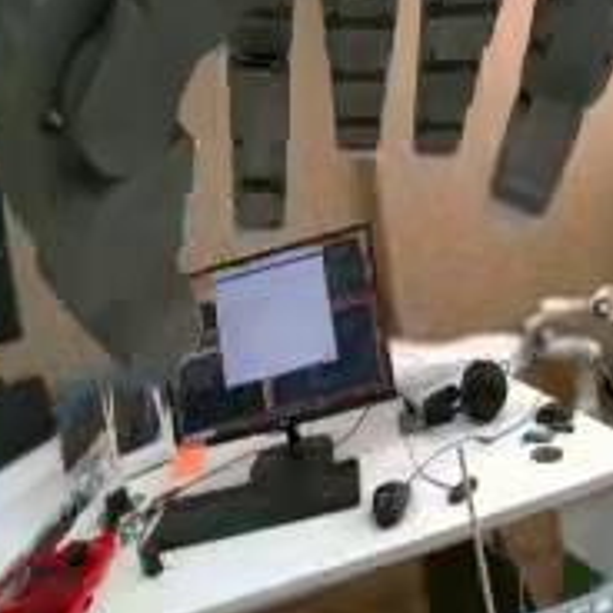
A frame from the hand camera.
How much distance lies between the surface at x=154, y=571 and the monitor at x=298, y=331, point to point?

approx. 0.5 m

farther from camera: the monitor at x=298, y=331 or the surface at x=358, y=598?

the surface at x=358, y=598

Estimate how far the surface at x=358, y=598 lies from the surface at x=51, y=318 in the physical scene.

approx. 2.0 m

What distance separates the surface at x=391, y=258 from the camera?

approx. 2.5 m

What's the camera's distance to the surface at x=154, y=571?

approx. 0.8 m

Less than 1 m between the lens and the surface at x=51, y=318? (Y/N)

N

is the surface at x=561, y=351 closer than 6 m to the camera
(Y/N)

Y

